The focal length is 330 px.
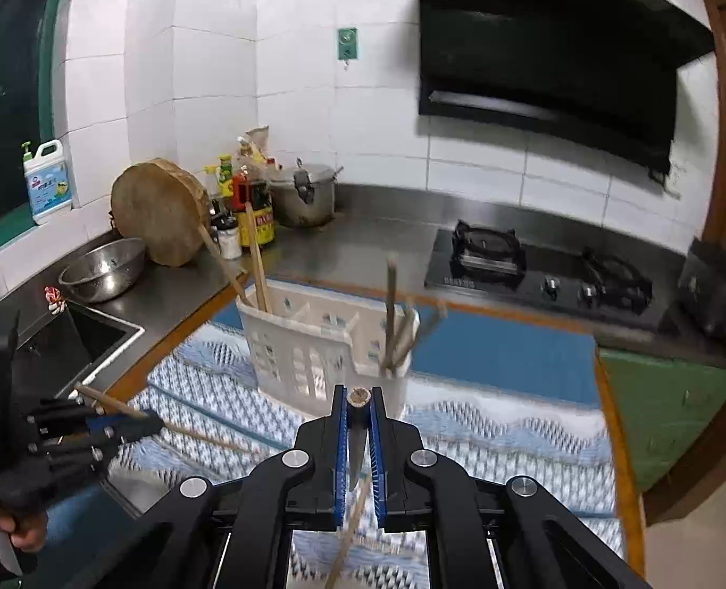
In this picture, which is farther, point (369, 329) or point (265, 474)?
point (369, 329)

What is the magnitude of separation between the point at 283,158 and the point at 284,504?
127.8cm

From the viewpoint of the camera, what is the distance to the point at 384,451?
0.083 m

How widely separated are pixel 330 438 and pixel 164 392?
429 mm

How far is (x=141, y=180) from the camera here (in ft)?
2.273

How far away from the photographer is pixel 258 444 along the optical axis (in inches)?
13.56

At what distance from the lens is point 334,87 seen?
0.980 m

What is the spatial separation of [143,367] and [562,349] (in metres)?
0.703

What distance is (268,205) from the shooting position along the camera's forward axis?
882 mm

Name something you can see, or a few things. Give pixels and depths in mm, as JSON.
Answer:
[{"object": "holder", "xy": [323, 350], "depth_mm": 312}, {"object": "chopstick", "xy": [359, 399], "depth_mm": 114}]

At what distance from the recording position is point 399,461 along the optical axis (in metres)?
0.079

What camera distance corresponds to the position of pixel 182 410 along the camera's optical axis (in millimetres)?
376

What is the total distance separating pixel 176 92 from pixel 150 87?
0.399ft

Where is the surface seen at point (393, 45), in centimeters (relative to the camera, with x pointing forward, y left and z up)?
(85.1, -10.8, 82.6)

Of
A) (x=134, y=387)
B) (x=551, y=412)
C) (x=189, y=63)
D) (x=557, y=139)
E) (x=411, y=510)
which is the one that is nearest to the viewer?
(x=411, y=510)

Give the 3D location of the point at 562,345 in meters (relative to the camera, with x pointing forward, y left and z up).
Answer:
(0.471, -0.335, -0.080)

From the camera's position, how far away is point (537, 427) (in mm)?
355

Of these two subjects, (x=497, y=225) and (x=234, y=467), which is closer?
(x=234, y=467)
